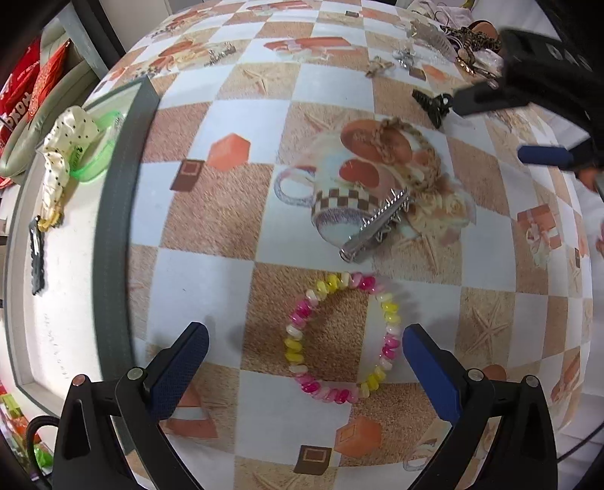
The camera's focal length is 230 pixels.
The checked table @ (x=196, y=271) has a depth from the camera of 5.0 in.
In camera coordinates, the grey-rimmed white tray @ (x=113, y=211) has a depth of 4.4 in.
From the camera's viewpoint, the closer of pixel (x=406, y=439) and pixel (x=453, y=185) is pixel (x=406, y=439).
From the lens, pixel (x=331, y=245) is about 5.2 in away.
